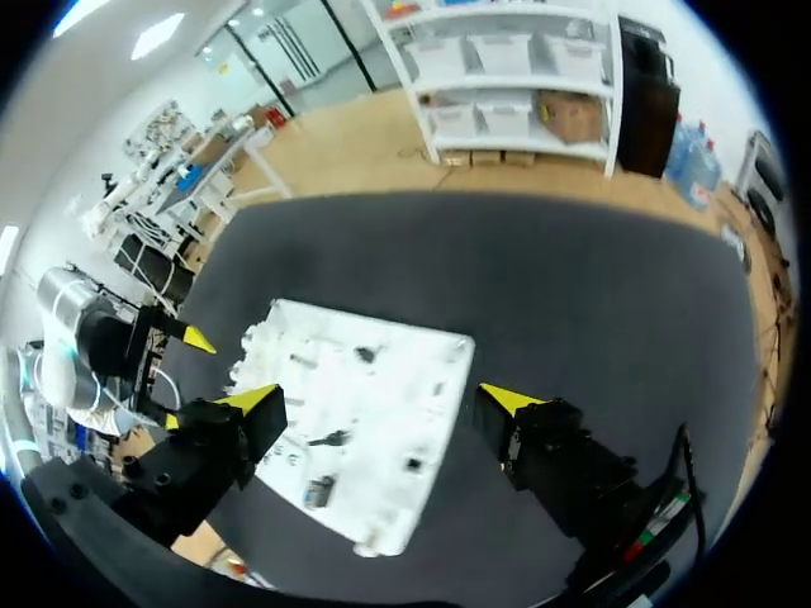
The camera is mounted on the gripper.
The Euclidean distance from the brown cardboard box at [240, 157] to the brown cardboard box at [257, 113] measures 65.1 cm.
